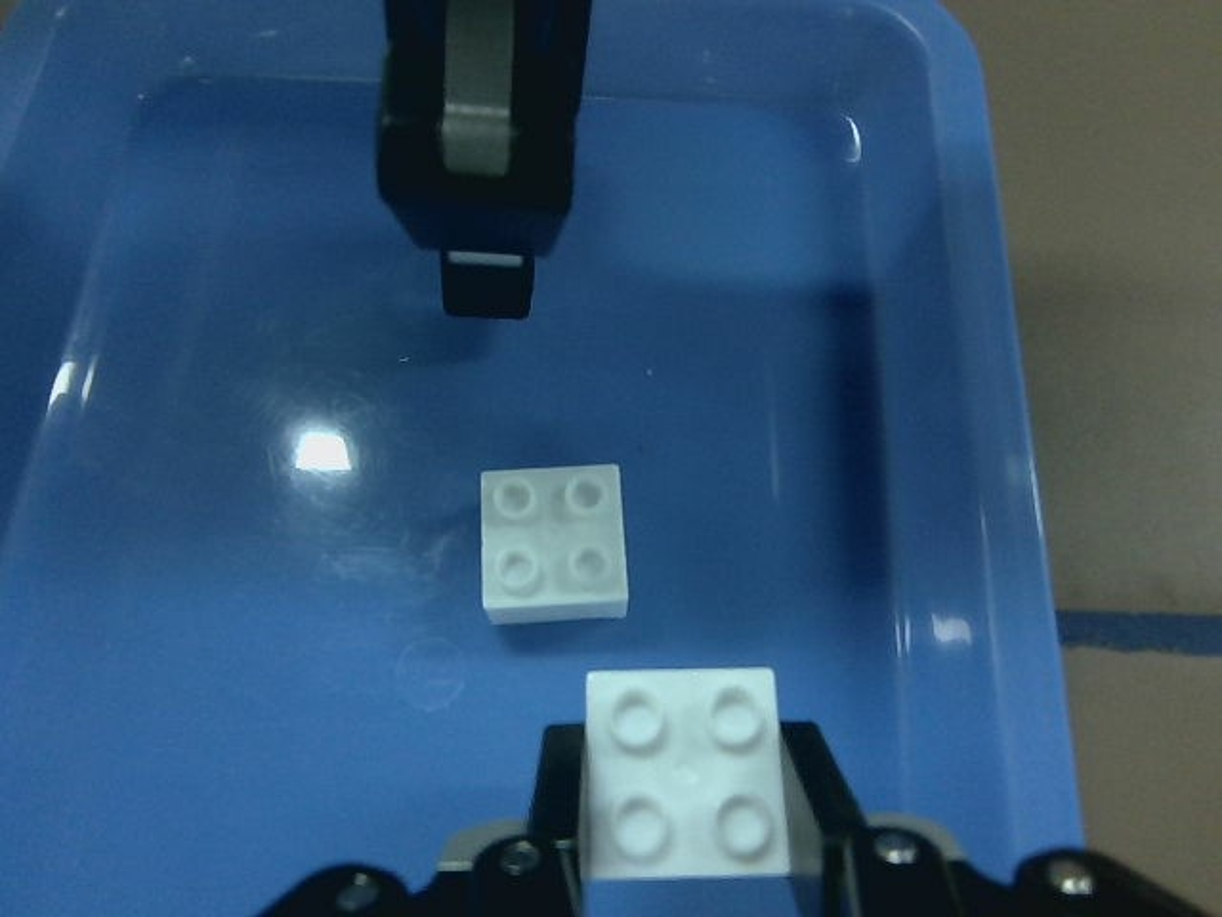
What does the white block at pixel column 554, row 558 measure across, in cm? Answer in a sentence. Side to side, the width of the white block at pixel column 554, row 558 is about 3.1 cm.
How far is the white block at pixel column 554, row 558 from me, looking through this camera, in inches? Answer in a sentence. The white block at pixel column 554, row 558 lies at roughly 7.7 in from the camera.
